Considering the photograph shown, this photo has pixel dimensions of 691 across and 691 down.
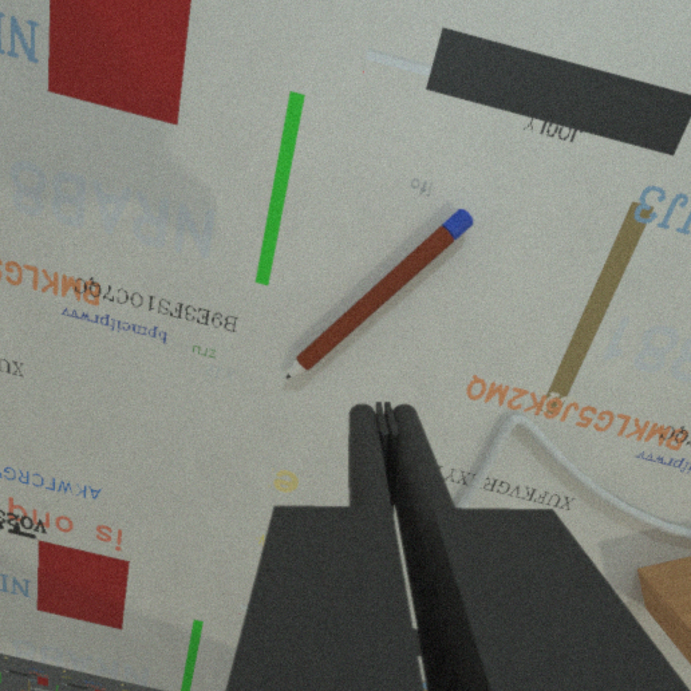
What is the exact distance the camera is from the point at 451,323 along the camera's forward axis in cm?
19.6

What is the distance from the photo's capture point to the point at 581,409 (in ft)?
0.683

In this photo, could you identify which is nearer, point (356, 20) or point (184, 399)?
point (356, 20)

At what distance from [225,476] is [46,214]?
17.9cm

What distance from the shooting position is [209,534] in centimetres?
23.8

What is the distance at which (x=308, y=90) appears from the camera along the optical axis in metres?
0.168

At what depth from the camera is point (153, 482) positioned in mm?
228

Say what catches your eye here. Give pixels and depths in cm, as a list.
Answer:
- pen [383,291]: 18.2 cm

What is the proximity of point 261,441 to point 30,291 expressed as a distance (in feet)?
0.515

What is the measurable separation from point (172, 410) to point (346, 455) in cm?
11.0

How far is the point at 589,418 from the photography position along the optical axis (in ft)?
0.687

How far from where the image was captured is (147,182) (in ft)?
0.590

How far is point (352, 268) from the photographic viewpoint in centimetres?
18.9

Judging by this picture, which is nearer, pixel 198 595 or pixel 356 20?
pixel 356 20

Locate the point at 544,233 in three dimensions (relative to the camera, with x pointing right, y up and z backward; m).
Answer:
(0.101, 0.056, -0.183)

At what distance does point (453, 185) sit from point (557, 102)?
57 millimetres

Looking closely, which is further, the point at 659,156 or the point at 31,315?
the point at 31,315

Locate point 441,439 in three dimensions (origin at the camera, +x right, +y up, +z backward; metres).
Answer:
(0.057, -0.057, -0.215)
